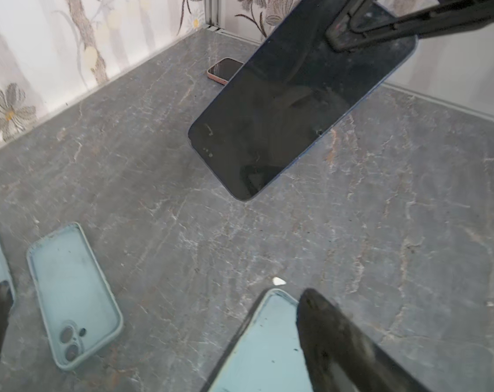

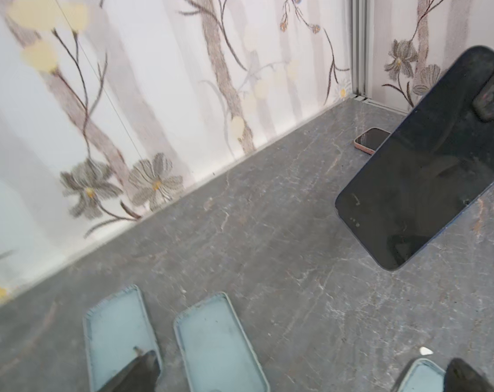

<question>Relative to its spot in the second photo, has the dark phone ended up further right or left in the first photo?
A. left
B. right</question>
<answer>A</answer>
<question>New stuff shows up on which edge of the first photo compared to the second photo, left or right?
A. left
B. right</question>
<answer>B</answer>
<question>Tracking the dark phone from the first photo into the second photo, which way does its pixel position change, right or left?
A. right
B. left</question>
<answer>A</answer>
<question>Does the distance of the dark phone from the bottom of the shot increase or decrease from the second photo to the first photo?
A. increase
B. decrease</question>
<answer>A</answer>
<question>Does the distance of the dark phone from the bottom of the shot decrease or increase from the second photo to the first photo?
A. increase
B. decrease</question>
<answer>A</answer>
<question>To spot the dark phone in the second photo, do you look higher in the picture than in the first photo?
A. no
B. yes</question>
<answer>A</answer>
